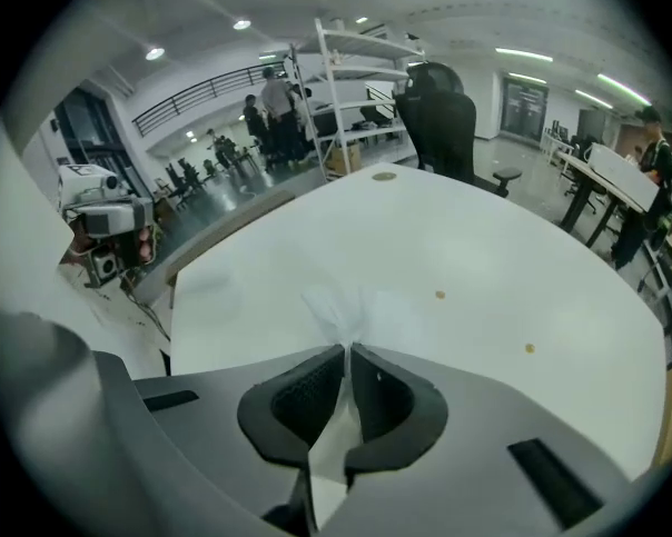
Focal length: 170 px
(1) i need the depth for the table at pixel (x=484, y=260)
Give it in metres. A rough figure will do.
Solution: 0.16 m
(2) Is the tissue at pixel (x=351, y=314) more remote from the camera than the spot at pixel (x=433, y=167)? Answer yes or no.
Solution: no
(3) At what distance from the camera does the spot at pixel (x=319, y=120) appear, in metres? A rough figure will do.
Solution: 1.87 m
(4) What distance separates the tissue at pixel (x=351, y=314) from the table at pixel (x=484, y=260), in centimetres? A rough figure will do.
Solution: 17 cm
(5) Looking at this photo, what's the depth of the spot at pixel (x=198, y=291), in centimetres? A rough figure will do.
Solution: 24 cm
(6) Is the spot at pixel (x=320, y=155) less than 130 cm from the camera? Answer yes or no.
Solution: no
